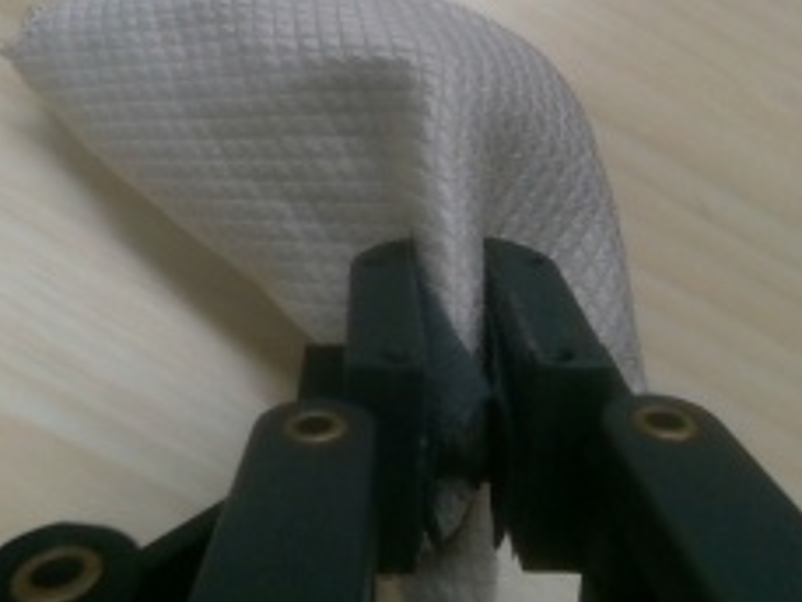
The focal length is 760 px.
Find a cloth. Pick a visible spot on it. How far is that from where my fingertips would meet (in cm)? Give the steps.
Where the fingertips would meet: pixel (437, 296), depth ≈ 11.2 cm
Cloth: pixel (313, 106), depth ≈ 9.7 cm
Forward = object depth - fingertip depth = 9.7 - 11.2 = -1.5 cm
Right of the fingertips ≈ -1.7 cm
Down from the fingertips ≈ -2.5 cm
Distance = sqrt(forward^2 + right^2 + down^2) = sqrt((-1.5)^2 + (-1.7)^2 + (-2.5)^2) = 3.4 cm
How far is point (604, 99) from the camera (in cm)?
18.3
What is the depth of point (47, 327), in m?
0.134
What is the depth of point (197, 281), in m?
0.143
